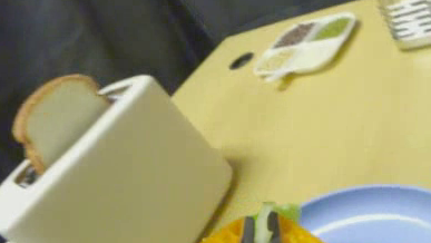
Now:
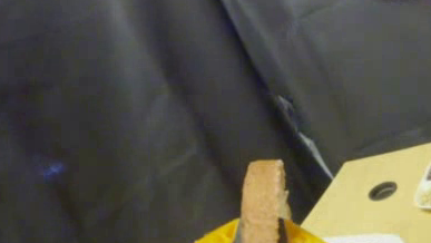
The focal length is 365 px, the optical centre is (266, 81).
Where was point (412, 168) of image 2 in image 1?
[268, 39]
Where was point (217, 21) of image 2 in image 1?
out of view
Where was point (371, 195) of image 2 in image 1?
[232, 65]
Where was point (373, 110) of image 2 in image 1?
out of view
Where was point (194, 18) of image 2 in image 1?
out of view
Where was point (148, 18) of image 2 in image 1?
out of view
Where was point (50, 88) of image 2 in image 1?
out of view
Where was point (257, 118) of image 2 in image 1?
out of view
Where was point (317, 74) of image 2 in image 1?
out of view
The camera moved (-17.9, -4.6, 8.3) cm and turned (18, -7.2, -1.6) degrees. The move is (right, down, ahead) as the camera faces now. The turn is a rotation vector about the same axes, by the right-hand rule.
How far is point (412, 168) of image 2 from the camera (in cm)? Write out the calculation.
Match in image 1: (268, 39)
Lens distortion: too large to triangulate
Depth ~ 61.4 cm
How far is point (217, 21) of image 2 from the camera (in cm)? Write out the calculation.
Match in image 1: out of view, so can't triangulate
Depth ~ 91.4 cm
